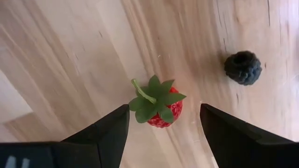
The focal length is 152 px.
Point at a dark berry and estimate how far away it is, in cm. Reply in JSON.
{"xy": [241, 67], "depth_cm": 10.3}
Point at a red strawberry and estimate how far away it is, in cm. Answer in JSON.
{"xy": [160, 109], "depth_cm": 11.4}
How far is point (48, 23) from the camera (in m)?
0.106
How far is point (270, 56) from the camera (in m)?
0.121
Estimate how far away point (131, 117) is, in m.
0.136
